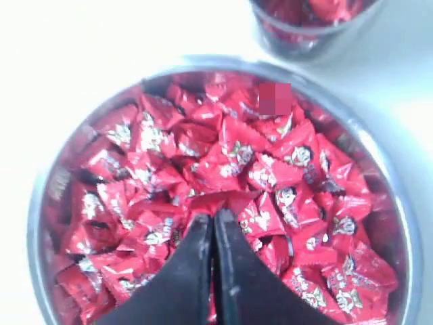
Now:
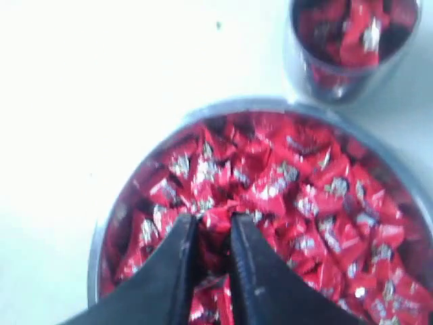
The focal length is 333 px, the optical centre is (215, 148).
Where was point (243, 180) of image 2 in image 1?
[191, 154]
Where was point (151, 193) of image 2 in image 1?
[90, 164]
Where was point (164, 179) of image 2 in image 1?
[104, 148]
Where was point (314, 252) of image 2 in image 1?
[270, 227]
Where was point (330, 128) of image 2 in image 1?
[292, 92]
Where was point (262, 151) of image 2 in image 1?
[214, 116]
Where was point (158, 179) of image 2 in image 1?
[97, 148]
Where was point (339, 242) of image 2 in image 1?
[298, 215]
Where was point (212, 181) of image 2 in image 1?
[159, 151]
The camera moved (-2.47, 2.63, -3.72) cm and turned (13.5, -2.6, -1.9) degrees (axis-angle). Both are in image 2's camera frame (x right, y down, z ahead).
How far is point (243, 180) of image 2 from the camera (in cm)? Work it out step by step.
Match in image 1: (191, 154)
Lens distortion: small
Corrected for the turn = (191, 154) rotated by (-13.5, 2.6, 1.9) degrees = (204, 234)
Disparity in y = 234 - 180 = 54 px
Pixels from centre = 234 - 148 = 86 px
Depth = (focal length * move down - pixels from centre * move ahead) / disparity = (333 * 2.63 - 86 * (-3.72)) / 54 = (875.79 - (-319.92)) / 54 = 1195.71 / 54 = 22.1 cm
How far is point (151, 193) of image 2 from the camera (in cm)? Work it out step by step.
Match in image 1: (90, 164)
Lens distortion: small
Corrected for the turn = (90, 164) rotated by (-13.5, 2.6, 1.9) degrees = (101, 240)
Disparity in x = 101 - 151 = -50 px
Pixels from centre = 101 - 215 = -114 px
Depth = (focal length * move right - pixels from centre * move ahead) / disparity = (333 * (-2.47) - (-114) * (-3.72)) / (-50) = (-822.51 - 424.08) / (-50) = -1246.59 / (-50) = 24.9 cm
